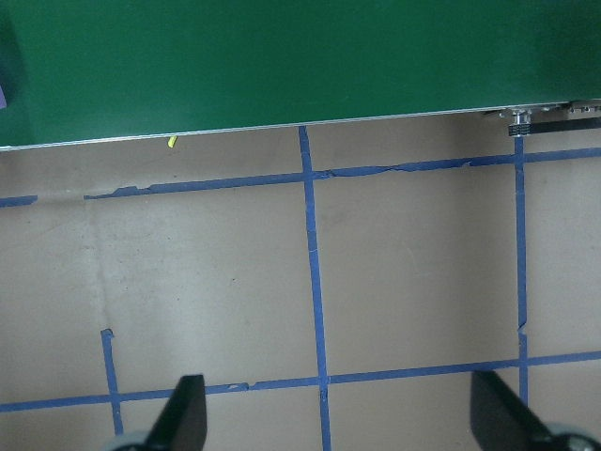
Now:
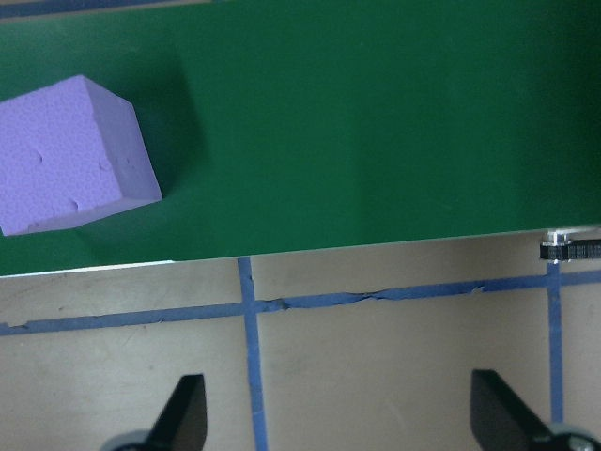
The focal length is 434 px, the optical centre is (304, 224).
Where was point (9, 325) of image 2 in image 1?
[138, 188]
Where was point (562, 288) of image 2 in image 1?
[525, 164]
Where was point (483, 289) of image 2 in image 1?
[470, 164]
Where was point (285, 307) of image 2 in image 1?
[332, 176]
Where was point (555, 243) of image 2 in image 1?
[518, 123]
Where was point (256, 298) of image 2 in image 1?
[313, 169]
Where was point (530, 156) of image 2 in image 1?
[500, 56]
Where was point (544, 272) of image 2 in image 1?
[512, 152]
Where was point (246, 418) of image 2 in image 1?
[304, 255]
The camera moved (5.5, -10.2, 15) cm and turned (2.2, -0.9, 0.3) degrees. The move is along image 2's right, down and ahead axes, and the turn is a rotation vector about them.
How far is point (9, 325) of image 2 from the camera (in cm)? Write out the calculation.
Same point in image 1: (138, 188)
Lens distortion: small
Without the rotation = (138, 188) rotated by (-2.2, 0.9, -0.3) degrees = (146, 206)
Parallax in x = 146 - 9 = 137 px
Pixels from centre = 146 - 304 = -158 px
Depth = (focal length · move right - pixels from centre · move ahead) / parallax = (434 · 5.5 - (-158) · 15) / 137 = (2387 - (-2370)) / 137 = 4757 / 137 = 34.7 cm
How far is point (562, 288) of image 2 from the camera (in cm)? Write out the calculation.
Same point in image 1: (525, 164)
Lens distortion: small
Without the rotation = (525, 164) rotated by (-2.2, 0.9, -0.3) degrees = (532, 179)
Parallax in y = 179 - 288 = -109 px
Pixels from centre = 179 - 224 = -45 px
Depth = (focal length · move down - pixels from centre · move ahead) / parallax = (434 · (-10.2) - (-45) · 15) / (-109) = (-4426.8 - (-675)) / (-109) = -3751.8 / (-109) = 34.4 cm
